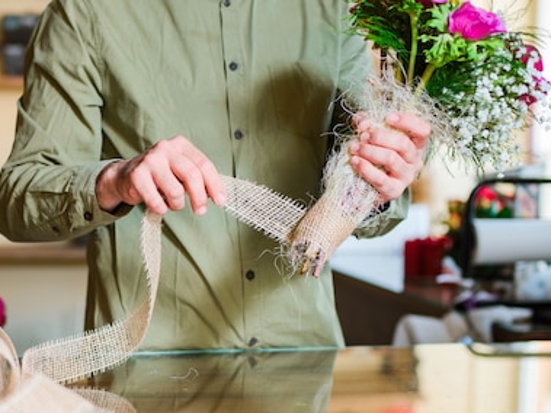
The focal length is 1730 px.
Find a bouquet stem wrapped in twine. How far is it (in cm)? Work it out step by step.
Position in the image: (348, 182)
Edges: (300, 271), (406, 87)
Size in the image = √((406 − 300)² + (271 − 87)²) = 212 px
Real size ≈ 26.8 cm
Distance from the camera = focal length × real size ÷ size in the image = 1730 × 26.8 ÷ 212 = 218.7 cm
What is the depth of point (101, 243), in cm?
248.0
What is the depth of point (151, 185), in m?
2.074
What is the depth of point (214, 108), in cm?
245.3
